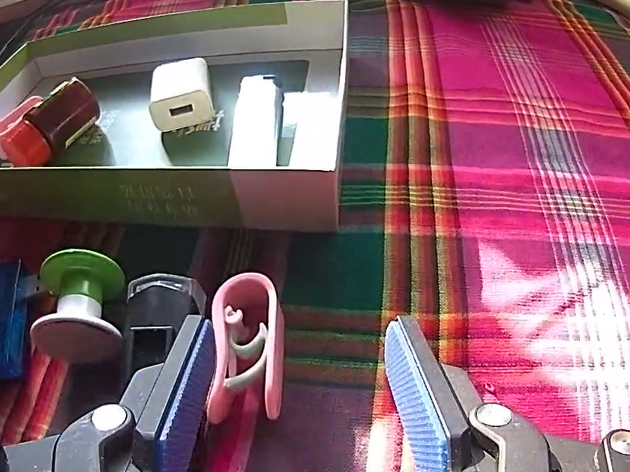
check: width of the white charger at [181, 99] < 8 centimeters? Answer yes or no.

Yes

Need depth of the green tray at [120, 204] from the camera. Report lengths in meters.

About 0.189 meters

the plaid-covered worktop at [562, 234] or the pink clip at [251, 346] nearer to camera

The pink clip

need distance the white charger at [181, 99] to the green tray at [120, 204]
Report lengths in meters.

About 0.071 meters

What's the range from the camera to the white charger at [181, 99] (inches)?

About 9.1 inches

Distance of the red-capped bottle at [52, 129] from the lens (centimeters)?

About 21.6 centimeters

